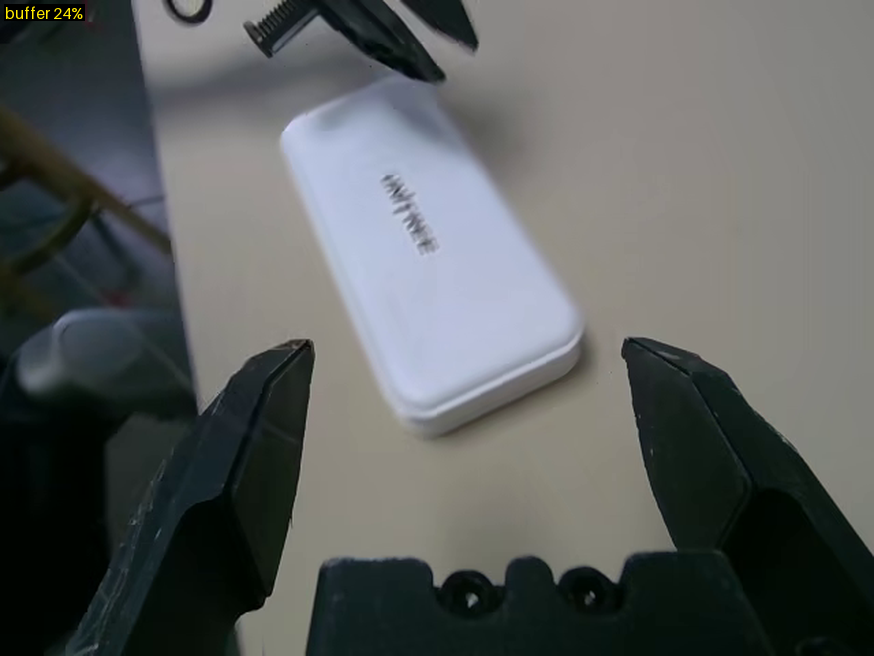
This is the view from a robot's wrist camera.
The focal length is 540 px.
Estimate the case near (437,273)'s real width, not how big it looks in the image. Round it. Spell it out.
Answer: nine centimetres
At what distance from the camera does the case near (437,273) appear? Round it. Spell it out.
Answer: twenty-six centimetres
